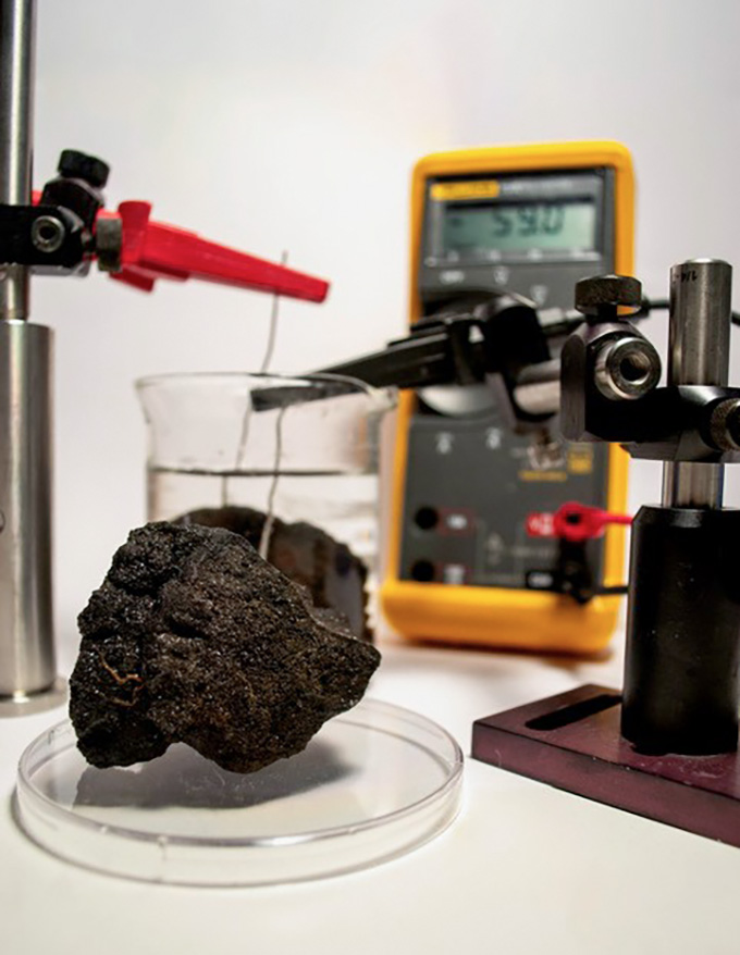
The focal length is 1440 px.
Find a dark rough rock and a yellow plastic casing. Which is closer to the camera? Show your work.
Dark rough rock: pixel (207, 656), depth ≈ 31.9 cm
Yellow plastic casing: pixel (503, 603), depth ≈ 46.7 cm
Depths: 31.9 < 46.7
Closer to the camera: dark rough rock
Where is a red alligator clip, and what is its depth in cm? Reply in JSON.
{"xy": [187, 257], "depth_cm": 41.6}
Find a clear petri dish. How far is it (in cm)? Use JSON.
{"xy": [247, 814], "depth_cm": 32.0}
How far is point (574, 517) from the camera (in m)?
0.464
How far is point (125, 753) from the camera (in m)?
0.324
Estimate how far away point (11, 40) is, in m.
0.394
